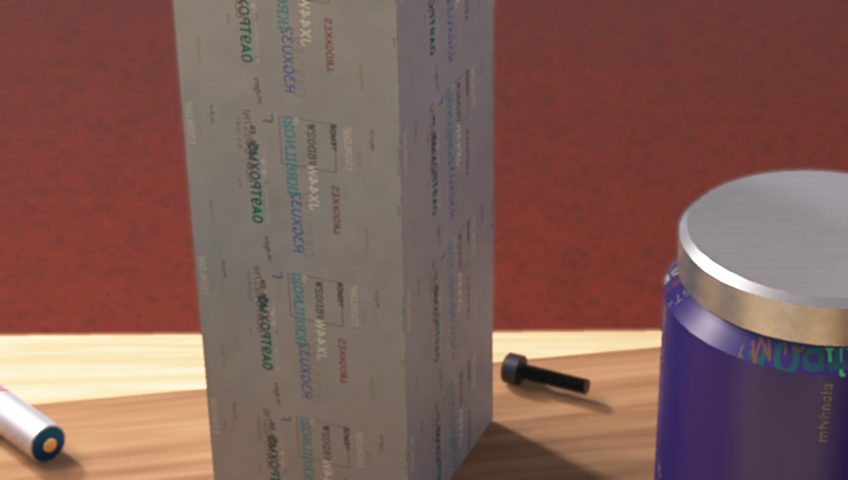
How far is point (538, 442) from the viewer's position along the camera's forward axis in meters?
0.627

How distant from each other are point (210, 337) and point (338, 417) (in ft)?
0.158

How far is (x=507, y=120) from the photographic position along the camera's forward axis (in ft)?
9.794

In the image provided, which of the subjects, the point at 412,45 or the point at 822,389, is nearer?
the point at 822,389

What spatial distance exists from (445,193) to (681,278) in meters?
0.092

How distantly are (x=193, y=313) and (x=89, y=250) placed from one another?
0.251 m

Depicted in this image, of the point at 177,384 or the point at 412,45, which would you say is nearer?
the point at 412,45

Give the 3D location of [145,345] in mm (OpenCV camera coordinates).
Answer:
(-106, 40, 689)

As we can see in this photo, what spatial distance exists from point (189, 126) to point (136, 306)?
1950 millimetres

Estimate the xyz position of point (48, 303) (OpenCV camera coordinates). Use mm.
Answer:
(-512, 87, 2472)

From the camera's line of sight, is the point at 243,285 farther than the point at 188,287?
No

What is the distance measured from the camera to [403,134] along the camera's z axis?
0.516 meters

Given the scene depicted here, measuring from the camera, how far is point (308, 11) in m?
0.507

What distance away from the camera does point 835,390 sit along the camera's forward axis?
18.39 inches

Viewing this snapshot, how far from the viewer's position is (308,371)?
56.6cm

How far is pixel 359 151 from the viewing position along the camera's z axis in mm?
521

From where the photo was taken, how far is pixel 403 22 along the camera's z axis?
0.502 m

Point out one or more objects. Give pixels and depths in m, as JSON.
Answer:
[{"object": "bolt", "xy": [523, 370], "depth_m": 0.654}]
